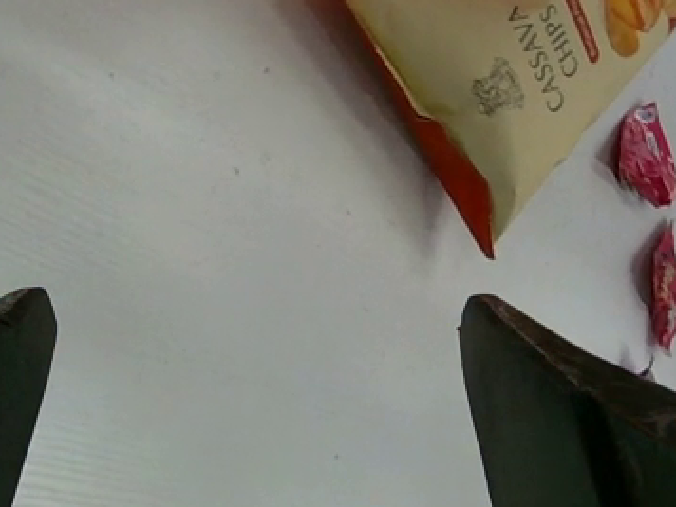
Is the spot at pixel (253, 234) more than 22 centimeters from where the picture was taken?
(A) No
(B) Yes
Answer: (B)
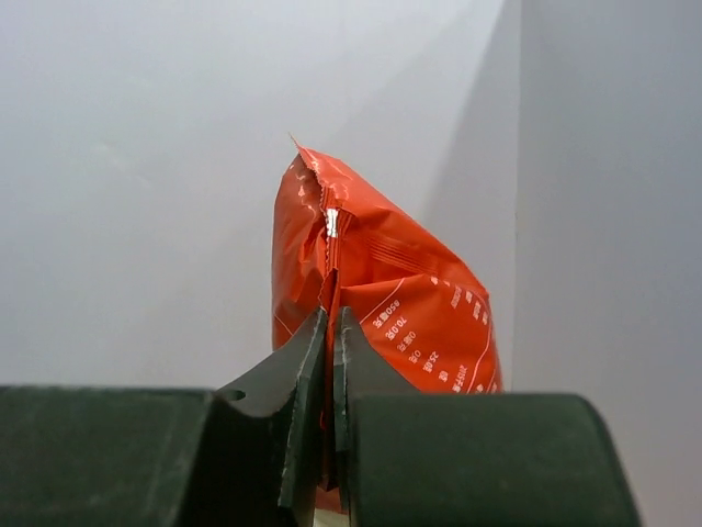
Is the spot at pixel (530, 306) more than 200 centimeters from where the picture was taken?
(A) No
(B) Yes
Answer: (A)
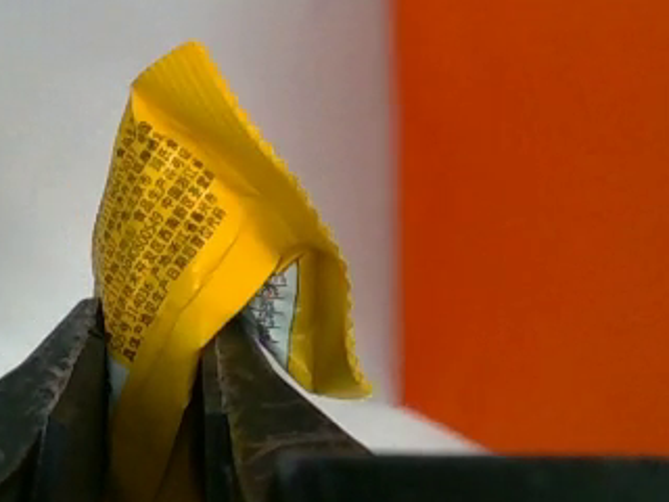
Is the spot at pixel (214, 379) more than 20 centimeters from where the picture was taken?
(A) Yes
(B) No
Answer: (B)
